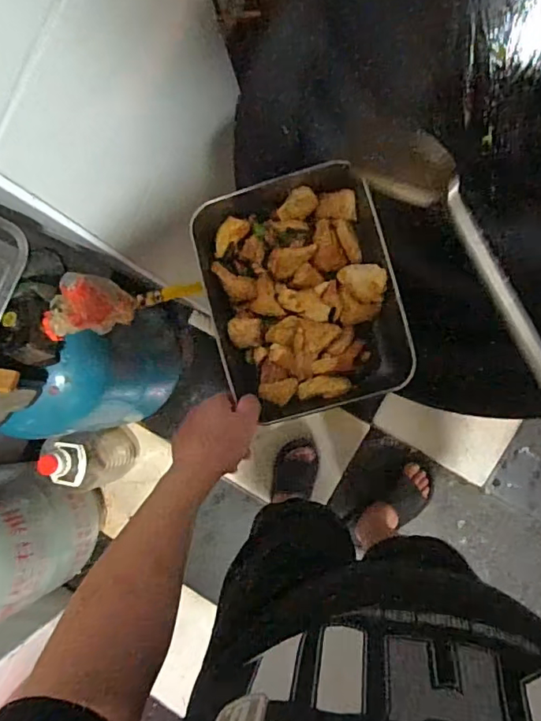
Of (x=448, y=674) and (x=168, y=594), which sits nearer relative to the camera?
(x=448, y=674)

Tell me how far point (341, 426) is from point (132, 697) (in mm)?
944

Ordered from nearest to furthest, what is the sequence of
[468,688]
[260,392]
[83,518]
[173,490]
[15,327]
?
[468,688], [173,490], [260,392], [15,327], [83,518]

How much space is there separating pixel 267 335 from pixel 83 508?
857 mm

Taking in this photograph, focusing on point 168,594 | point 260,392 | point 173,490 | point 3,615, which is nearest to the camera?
point 168,594

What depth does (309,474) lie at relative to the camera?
127.2cm

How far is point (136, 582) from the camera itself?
423mm

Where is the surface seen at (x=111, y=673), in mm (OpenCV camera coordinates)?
(-115, 226, 373)

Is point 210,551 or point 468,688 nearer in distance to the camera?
point 468,688

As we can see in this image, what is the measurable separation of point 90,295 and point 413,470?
0.843 meters

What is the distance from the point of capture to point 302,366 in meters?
0.593

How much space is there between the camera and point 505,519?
1.219 m

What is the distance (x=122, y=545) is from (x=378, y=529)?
2.840 feet

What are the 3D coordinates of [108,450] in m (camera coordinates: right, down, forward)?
(-0.398, 0.221, 1.289)

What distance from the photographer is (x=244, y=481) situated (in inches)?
50.76

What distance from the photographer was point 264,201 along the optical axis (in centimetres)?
58.7

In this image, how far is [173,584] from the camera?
1.469 feet

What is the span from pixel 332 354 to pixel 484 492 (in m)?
0.839

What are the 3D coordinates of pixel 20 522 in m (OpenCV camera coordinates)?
(-0.482, 0.312, 1.005)

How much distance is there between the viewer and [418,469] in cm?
123.4

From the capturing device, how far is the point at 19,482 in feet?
3.457

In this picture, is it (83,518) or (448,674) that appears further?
(83,518)

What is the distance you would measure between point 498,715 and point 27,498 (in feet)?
3.244
